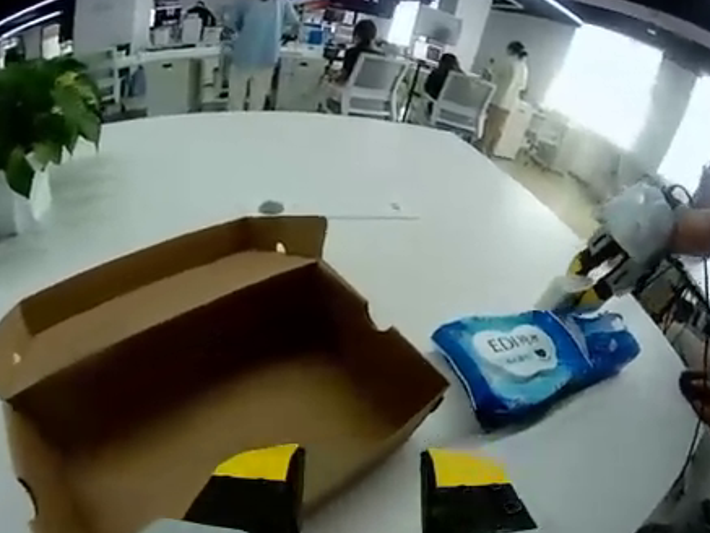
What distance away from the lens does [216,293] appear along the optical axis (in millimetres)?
252

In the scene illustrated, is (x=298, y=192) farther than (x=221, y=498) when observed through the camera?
Yes

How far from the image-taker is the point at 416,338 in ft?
1.20

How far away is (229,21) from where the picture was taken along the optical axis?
1968 mm

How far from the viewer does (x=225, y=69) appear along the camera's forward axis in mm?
2327

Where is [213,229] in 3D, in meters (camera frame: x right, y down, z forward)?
(-0.164, -0.044, 0.373)

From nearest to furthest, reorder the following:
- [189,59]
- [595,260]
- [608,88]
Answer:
[595,260] → [189,59] → [608,88]

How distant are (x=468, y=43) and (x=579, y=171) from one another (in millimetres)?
2653

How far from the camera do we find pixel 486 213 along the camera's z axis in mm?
652

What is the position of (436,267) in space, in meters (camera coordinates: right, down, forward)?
(0.115, 0.001, 0.475)

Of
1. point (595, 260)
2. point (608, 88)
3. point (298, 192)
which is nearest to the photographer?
point (595, 260)

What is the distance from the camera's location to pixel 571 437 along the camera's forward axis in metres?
0.29

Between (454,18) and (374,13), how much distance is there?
0.98 meters

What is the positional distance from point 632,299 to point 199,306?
768 mm

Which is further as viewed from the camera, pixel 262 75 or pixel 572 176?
pixel 572 176

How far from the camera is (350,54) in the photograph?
7.168 feet

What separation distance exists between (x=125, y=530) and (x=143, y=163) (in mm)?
642

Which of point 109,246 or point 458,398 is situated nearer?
point 458,398

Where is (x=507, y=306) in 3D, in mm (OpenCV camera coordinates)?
(212, 53, 439)

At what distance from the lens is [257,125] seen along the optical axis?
81.5 centimetres

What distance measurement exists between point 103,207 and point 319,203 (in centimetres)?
37.2

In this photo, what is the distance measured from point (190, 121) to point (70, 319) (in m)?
0.72

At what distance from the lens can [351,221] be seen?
522 millimetres
